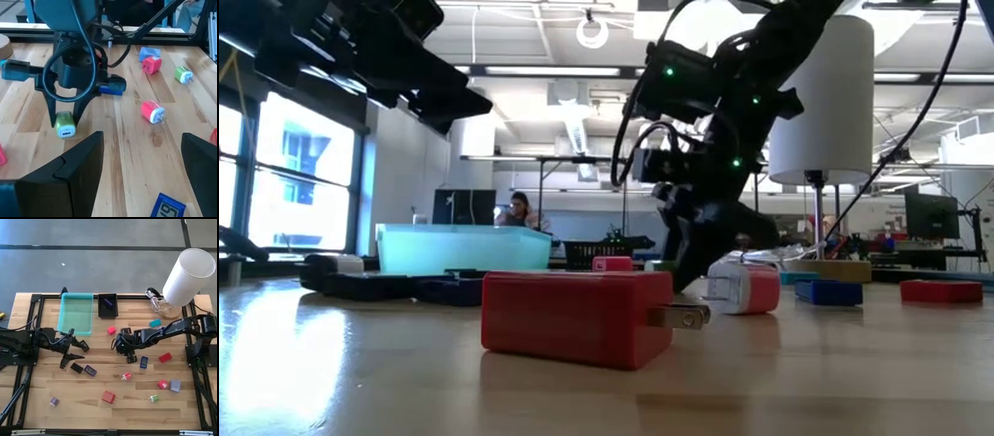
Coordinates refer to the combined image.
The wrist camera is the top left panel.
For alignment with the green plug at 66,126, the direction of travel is left.
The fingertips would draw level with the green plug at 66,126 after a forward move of 18.9 cm.
